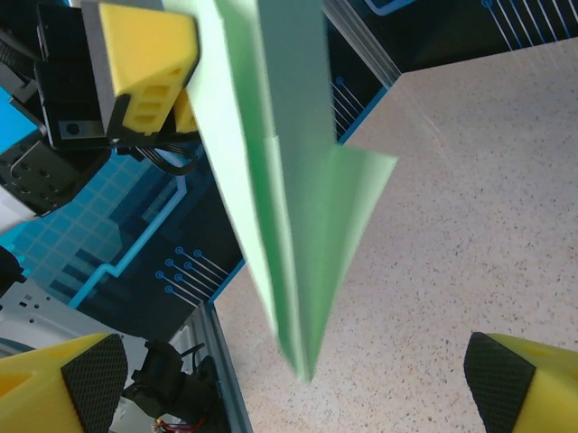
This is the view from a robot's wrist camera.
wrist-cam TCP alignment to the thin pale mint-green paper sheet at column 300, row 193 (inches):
0.1 to the right, 1.1 up
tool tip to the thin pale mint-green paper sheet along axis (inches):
1.7
